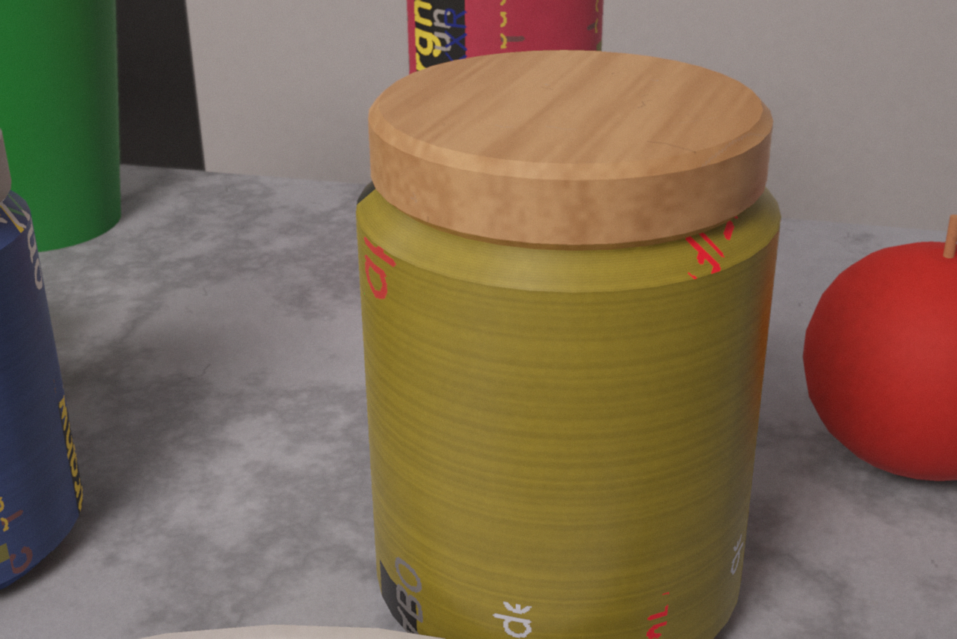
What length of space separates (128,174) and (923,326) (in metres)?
0.345

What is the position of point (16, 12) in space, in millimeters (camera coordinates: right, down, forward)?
(-149, -99, 395)

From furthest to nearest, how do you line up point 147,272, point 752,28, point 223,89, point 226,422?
point 223,89 → point 752,28 → point 147,272 → point 226,422

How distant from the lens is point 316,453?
322 millimetres

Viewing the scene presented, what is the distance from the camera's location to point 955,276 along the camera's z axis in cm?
28.5

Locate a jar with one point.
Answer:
[564, 343]

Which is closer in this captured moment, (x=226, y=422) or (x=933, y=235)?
(x=226, y=422)

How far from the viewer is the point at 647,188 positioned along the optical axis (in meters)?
0.195

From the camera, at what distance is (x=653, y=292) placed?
200mm

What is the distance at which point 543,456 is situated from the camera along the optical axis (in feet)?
0.698

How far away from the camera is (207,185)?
499mm

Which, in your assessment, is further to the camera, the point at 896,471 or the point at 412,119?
the point at 896,471

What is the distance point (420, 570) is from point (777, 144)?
0.595 metres

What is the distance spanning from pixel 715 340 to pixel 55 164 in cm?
29.2

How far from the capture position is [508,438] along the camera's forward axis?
21.2cm

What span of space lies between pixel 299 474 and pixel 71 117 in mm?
181

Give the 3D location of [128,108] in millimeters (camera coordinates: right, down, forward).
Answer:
(-939, -566, 3284)

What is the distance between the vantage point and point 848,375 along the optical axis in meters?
0.289
